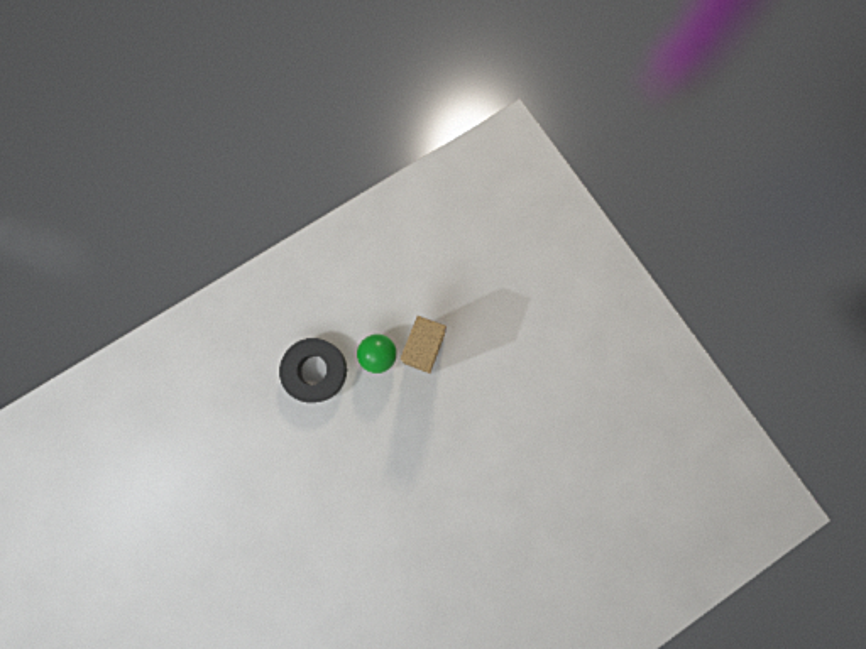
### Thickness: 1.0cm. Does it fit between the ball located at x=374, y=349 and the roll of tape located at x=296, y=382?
Yes

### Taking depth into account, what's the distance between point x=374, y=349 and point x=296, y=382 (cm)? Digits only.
9.5

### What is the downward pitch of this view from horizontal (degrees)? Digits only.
81

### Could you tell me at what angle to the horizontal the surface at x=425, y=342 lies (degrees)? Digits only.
0

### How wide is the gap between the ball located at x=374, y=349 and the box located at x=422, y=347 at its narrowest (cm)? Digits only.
0.9

